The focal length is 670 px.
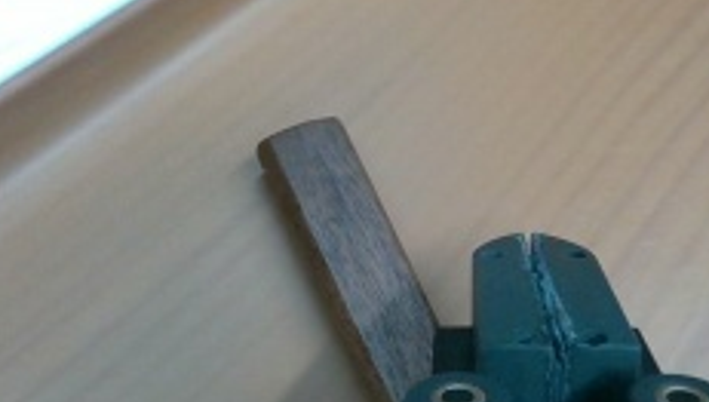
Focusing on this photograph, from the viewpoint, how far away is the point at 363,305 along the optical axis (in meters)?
0.11

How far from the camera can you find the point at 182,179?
0.13m

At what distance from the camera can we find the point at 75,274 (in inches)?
4.67

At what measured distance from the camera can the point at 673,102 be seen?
15.1 cm

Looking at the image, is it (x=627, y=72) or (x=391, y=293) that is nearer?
(x=391, y=293)

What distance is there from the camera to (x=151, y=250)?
0.12 m

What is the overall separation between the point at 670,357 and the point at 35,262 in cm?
11.4

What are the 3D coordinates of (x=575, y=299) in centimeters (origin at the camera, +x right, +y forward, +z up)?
(2.8, 8.2, -1.3)

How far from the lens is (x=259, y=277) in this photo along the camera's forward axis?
12.1 centimetres

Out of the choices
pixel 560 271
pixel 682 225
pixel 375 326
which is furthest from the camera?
pixel 682 225

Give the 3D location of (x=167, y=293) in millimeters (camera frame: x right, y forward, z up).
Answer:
(-31, 118, -16)

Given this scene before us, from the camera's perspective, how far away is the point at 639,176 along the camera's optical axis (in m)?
0.14

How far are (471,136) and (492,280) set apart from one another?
57 millimetres

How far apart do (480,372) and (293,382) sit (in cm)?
4.5

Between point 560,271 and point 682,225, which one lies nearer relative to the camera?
point 560,271

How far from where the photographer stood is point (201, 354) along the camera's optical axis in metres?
0.11

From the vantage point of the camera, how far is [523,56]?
0.501ft

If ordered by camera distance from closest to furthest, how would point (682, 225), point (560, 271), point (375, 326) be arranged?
point (560, 271) → point (375, 326) → point (682, 225)

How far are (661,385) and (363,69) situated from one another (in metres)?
0.10

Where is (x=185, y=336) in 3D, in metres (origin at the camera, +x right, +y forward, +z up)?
(-0.027, 0.115, -0.022)

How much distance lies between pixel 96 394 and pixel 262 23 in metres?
0.08

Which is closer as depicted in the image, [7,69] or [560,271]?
[560,271]

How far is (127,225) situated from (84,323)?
0.061 ft
